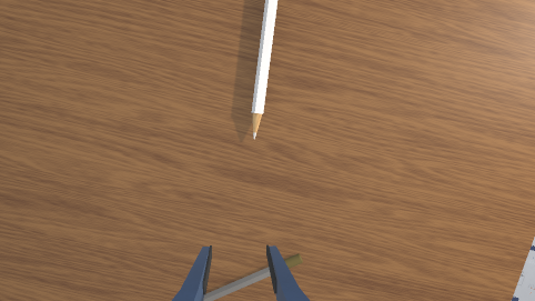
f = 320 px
(1) Please state the horizontal and vertical adjustment that aligns the gripper's axis with the pencil @ column 264, row 50. Use metres. No need to be exact.
Solution: 0.02 right, 0.11 up
(2) In this image, is the pencil @ column 242, row 282 less than 0.17 meters from the tips of the fingers?
Solution: yep
(3) In the approach direction, what's the distance between the fingertips and the pencil @ column 264, row 50? Use metres. No need to be exact. Just the number.
Solution: 0.08
